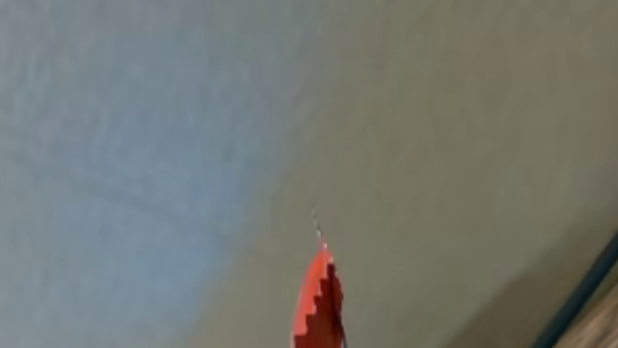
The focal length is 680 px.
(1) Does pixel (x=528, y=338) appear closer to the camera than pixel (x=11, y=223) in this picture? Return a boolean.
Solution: False
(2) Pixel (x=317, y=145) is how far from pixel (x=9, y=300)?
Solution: 9.2 cm.
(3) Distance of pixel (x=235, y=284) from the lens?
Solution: 19.3 cm.
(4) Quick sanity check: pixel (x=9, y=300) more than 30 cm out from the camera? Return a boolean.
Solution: False
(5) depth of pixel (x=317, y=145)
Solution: 17.2 cm.
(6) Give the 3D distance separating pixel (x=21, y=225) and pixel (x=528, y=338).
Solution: 16.3 cm.
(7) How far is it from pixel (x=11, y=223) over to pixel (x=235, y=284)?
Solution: 6.1 cm.
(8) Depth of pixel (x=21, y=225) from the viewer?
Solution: 17.1 cm.
